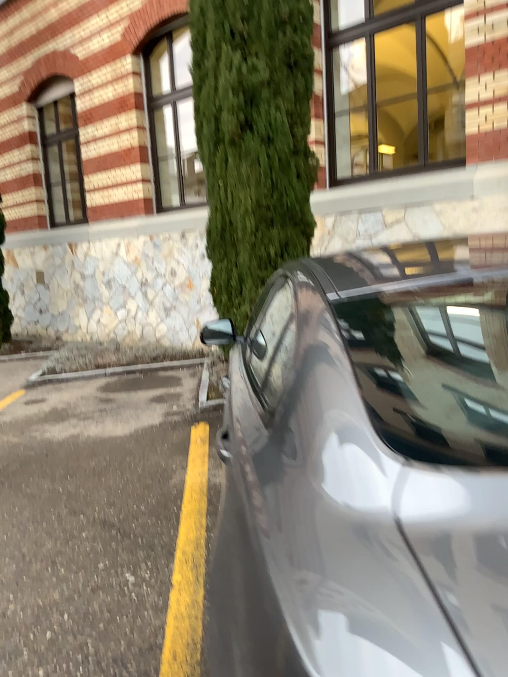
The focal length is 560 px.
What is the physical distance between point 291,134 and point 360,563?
15.0ft

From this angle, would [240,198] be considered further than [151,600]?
Yes

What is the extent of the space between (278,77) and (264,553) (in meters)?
4.66

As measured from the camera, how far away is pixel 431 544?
2.30 feet

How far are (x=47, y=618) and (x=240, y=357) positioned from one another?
137 cm

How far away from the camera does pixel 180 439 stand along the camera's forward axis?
437cm

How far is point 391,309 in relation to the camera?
1257mm

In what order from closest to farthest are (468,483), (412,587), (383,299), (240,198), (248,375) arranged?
(412,587)
(468,483)
(383,299)
(248,375)
(240,198)

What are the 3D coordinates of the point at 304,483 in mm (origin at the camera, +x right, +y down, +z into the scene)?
(88, 262, 960)

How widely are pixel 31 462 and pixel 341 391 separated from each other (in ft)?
12.2

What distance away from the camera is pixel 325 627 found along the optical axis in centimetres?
66

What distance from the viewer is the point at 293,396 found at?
46.9 inches

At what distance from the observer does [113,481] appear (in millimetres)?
3672

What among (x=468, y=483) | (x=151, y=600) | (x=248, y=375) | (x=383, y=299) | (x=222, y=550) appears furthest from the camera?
(x=151, y=600)

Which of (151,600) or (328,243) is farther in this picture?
(151,600)

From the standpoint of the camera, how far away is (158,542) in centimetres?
285

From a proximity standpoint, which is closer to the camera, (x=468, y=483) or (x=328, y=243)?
(x=468, y=483)

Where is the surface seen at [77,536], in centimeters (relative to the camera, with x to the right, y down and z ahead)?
(-93, 109, 296)

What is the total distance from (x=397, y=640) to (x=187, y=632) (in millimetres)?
1763

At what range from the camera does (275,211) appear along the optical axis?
4.93 meters

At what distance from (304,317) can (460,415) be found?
0.61 meters

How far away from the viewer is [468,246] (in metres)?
1.43

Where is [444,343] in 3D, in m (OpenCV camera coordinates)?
(0.40, 0.03, 1.18)
